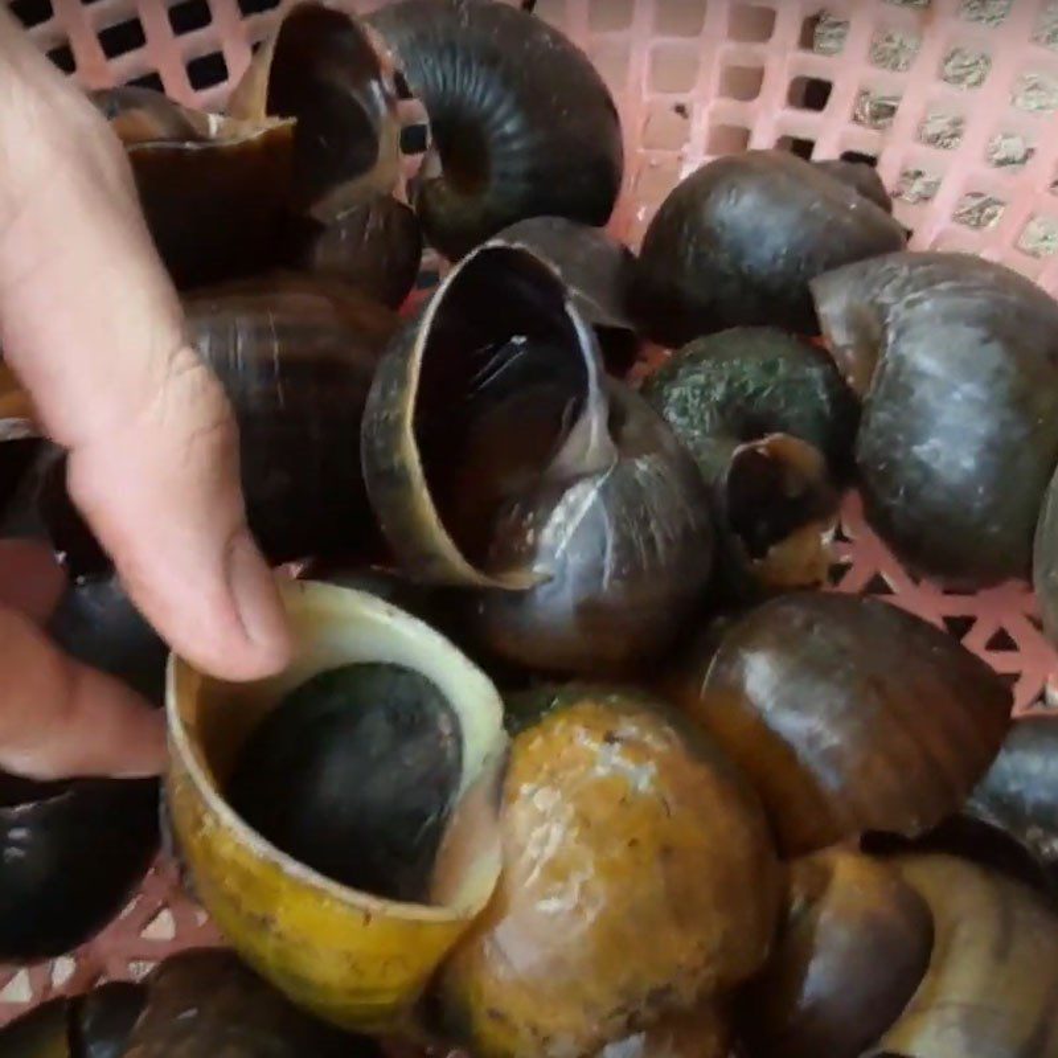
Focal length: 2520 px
How much jaw opening does the glossy wet shell at x=847, y=717 require?
Options: 0.373 m | 0.174 m | 0.038 m | 0.082 m
Answer: 0.038 m
Tell me how far into the scene the dark brown snail shell at x=475, y=409 sits, measured from the camera.
Options: 0.169 m | 0.317 m
Answer: 0.317 m
Camera-to-glossy wet shell at x=847, y=717 range?
Options: 0.439 m | 0.671 m | 0.287 m
Answer: 0.287 m
Before I do anything, I need to know how wide the dark brown snail shell at x=475, y=409 is.
Options: 0.042 m | 0.012 m | 0.023 m
Answer: 0.042 m
